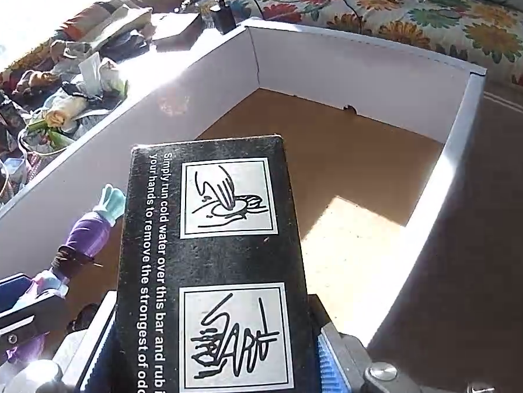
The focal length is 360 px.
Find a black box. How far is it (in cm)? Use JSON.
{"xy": [218, 341], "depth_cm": 9.6}
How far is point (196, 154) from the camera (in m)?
0.132
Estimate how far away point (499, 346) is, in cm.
19.5
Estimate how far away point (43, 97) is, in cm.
86.5
